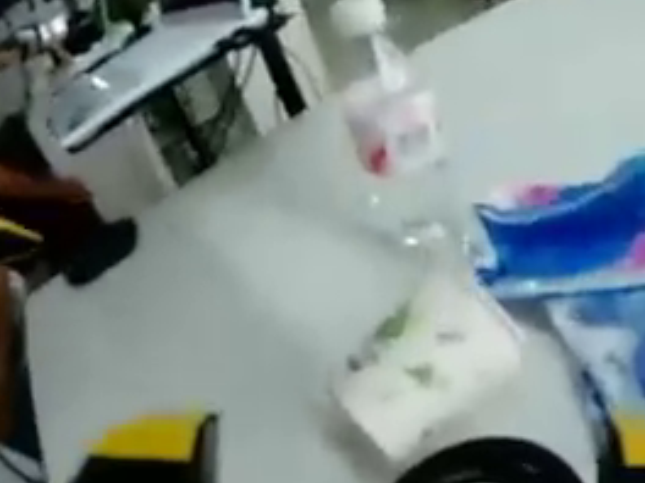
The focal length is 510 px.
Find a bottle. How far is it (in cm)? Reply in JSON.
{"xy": [389, 110], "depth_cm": 30.8}
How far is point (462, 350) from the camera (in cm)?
21.8
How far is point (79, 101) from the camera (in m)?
0.521
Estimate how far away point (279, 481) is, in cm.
23.7
